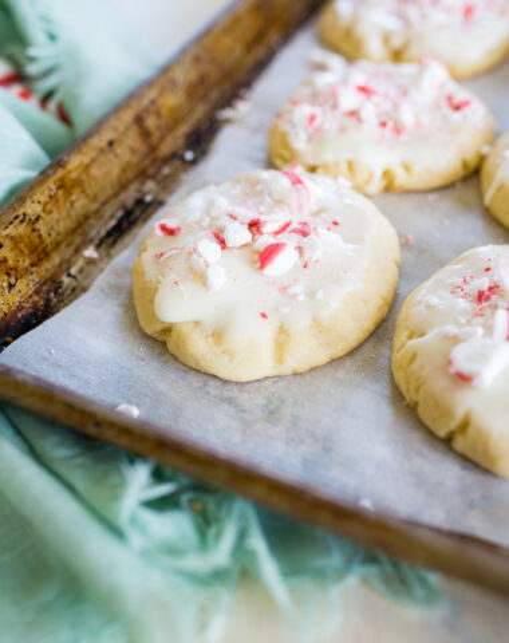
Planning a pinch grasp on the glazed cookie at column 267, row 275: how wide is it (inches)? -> 2.5
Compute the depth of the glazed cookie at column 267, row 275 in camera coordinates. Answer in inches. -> 9.0
